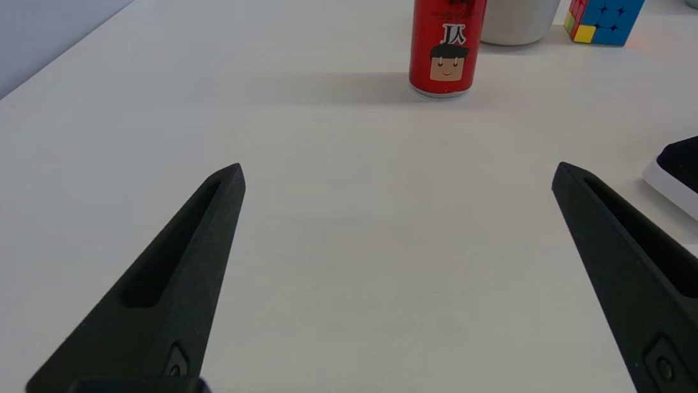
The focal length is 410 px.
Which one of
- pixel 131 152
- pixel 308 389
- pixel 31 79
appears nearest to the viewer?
pixel 308 389

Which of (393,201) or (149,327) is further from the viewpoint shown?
(393,201)

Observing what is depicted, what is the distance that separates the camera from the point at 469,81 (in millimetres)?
350

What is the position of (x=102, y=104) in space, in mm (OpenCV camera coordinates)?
(-211, -79, 362)

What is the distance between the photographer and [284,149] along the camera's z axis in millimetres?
306

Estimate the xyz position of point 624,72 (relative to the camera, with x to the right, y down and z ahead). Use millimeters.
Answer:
(274, -123, 388)

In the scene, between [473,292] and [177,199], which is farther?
[177,199]

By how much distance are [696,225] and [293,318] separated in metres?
0.244

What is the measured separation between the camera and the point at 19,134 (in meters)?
0.330

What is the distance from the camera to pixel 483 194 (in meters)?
0.263

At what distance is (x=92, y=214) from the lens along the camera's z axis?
0.260 metres

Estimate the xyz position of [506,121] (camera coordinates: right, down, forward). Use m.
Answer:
(0.129, -0.061, 0.326)

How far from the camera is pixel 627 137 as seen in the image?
30.5 cm

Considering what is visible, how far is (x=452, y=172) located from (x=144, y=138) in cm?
23.3

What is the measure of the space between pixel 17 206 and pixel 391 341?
0.812 ft

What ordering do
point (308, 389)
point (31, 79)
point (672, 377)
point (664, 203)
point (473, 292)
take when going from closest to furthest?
point (672, 377) < point (308, 389) < point (473, 292) < point (664, 203) < point (31, 79)

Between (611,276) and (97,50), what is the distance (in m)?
0.511

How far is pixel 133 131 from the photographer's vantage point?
328mm

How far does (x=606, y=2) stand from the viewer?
40.2 cm

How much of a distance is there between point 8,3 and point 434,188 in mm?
409

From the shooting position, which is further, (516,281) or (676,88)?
(676,88)

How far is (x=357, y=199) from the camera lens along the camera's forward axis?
10.38 inches
